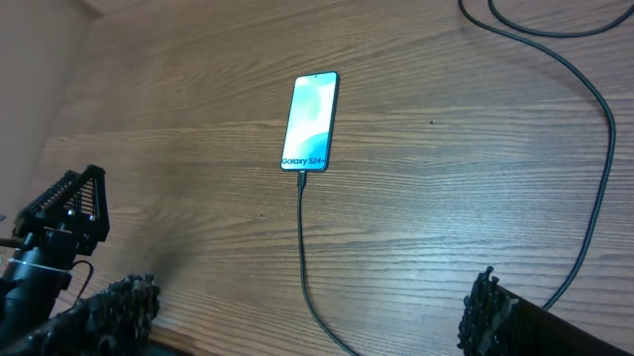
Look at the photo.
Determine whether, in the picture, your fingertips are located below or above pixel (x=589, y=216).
Below.
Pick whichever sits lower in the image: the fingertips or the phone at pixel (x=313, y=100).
The fingertips.
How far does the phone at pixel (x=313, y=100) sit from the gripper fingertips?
42 cm.
